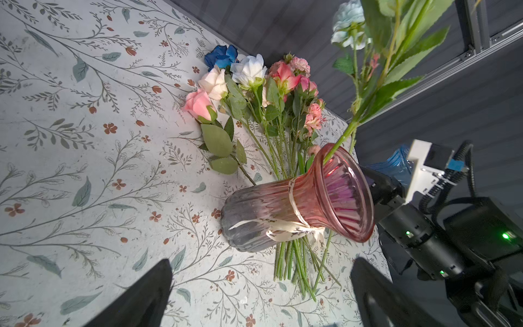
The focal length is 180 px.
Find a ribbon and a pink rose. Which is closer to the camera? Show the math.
Ribbon: pixel (289, 230), depth ≈ 21.2 cm
Pink rose: pixel (198, 100), depth ≈ 33.3 cm
Depths: 21.2 < 33.3
Closer to the camera: ribbon
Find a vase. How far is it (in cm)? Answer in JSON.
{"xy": [333, 211], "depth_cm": 16.2}
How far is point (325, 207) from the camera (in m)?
0.163
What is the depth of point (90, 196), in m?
0.227
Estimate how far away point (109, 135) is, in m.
0.261
